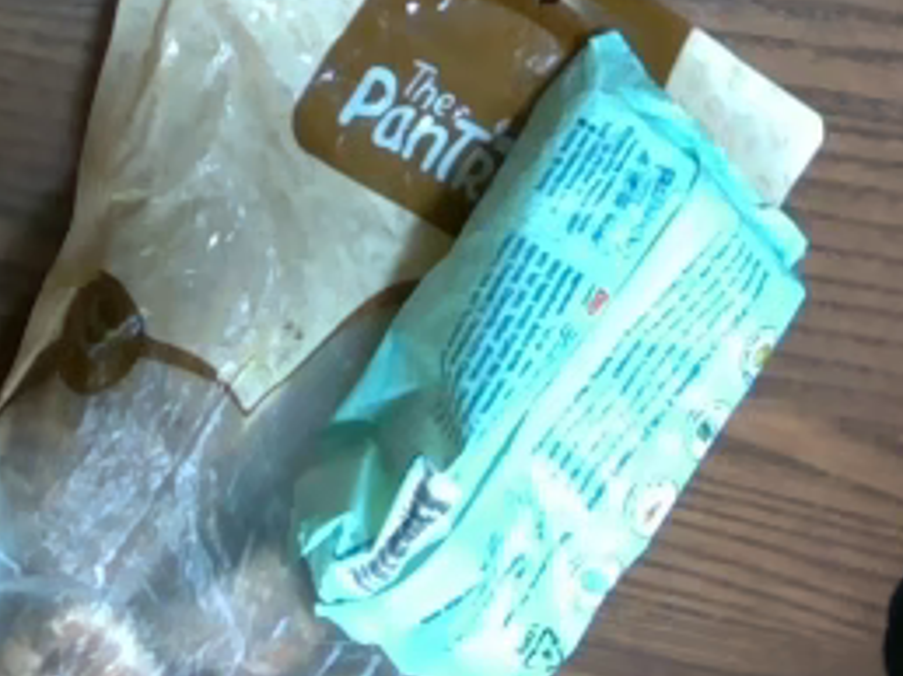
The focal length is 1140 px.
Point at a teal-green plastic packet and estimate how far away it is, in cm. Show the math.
Position in the image: (547, 394)
Edge pixels: (379, 647), (713, 141)
Apparent size = √((713 − 379)² + (647 − 141)²) = 606 px
Actual size ≈ 11.8 cm
Distance from the camera = focal length × actual size ÷ apparent size = 1140 × 11.8 ÷ 606 = 22.2 cm
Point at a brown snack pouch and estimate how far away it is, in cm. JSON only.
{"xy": [355, 15], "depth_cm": 21.4}
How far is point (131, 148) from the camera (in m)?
0.210
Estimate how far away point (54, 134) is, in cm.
22.8
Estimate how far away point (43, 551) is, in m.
0.217
